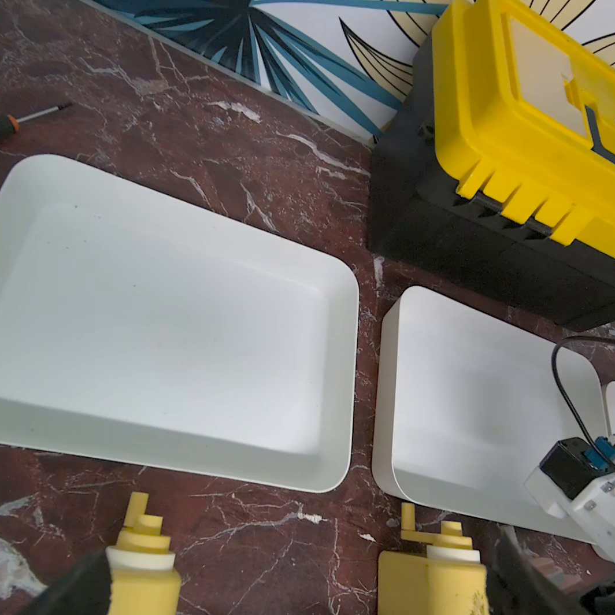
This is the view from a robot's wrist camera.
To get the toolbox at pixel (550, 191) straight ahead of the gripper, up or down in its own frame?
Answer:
Move the gripper up.
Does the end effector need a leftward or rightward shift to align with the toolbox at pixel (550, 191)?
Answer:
Right, judging by the image.
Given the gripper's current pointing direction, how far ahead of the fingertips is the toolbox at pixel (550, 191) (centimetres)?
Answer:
The toolbox at pixel (550, 191) is 25.7 centimetres ahead.
